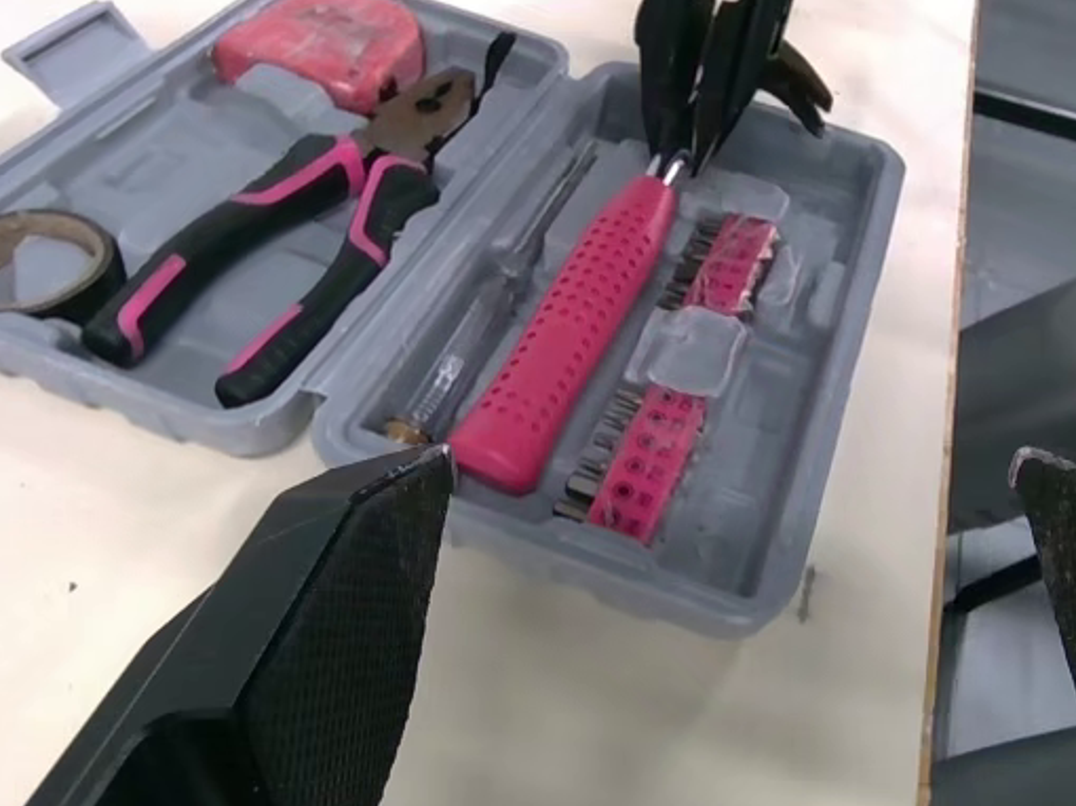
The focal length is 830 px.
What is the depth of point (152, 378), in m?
0.203
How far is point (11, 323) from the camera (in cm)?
19.9
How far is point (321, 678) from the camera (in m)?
0.065
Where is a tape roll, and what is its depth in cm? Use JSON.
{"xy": [24, 252], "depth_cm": 22.1}
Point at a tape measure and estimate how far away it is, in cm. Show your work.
Location: (319, 41)
Edges: (240, 23), (425, 67)
Span in the image = √((425 − 240)² + (67 − 23)²) = 190 px
True span ≈ 6.4 cm
Depth = focal length × true span / span in the image = 830 × 6.4 / 190 = 28.0 cm
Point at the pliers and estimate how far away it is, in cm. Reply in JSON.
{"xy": [214, 250], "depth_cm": 22.5}
